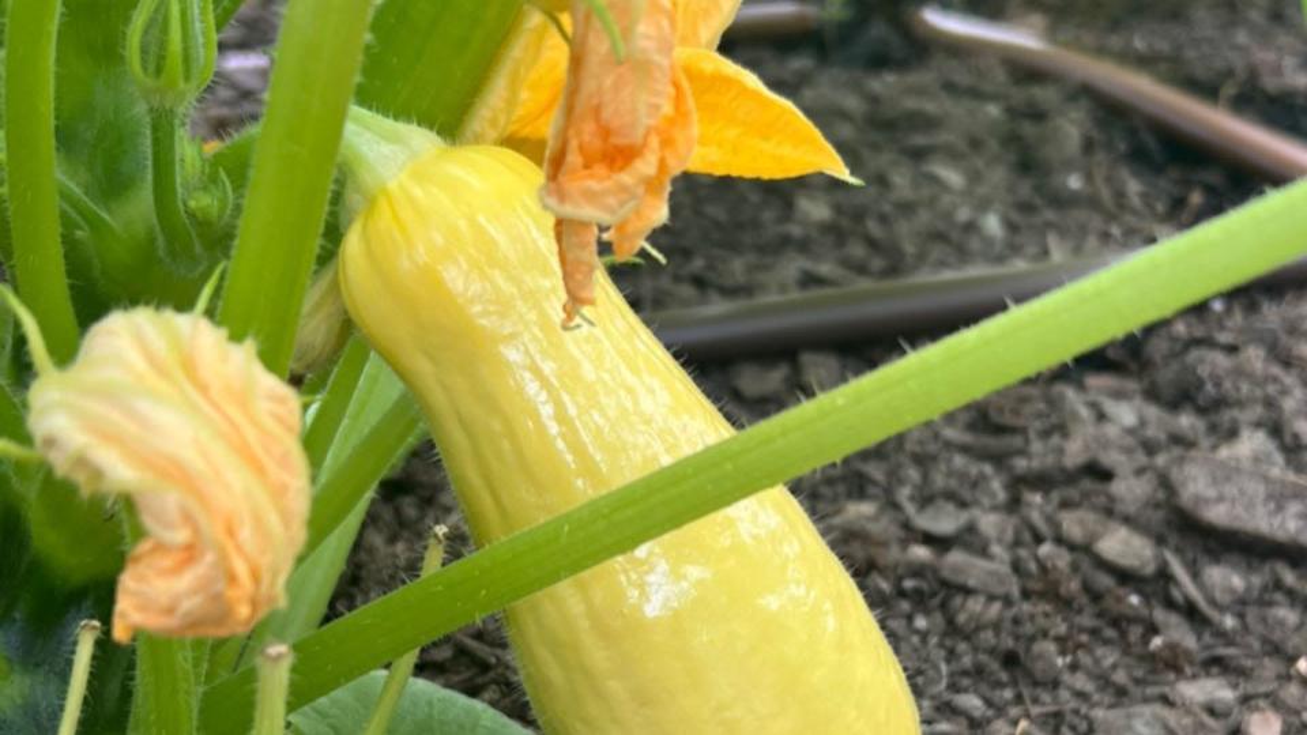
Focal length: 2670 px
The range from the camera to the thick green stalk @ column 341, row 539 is 23.0 in.
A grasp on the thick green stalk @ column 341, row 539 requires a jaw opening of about 0.4 in.
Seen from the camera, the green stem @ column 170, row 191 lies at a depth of 18.7 in.
